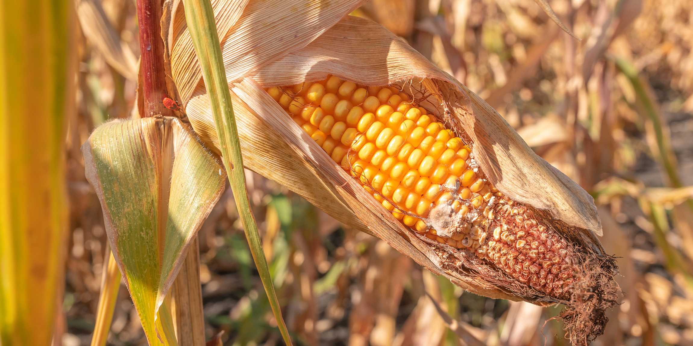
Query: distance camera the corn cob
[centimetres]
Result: 26.1 centimeters
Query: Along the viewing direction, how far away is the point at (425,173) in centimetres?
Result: 25.9 centimeters
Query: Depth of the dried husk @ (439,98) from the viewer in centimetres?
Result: 27.4 centimeters
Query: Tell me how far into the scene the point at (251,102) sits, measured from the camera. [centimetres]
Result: 25.7 centimeters
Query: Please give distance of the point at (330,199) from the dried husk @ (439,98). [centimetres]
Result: 7.2 centimeters
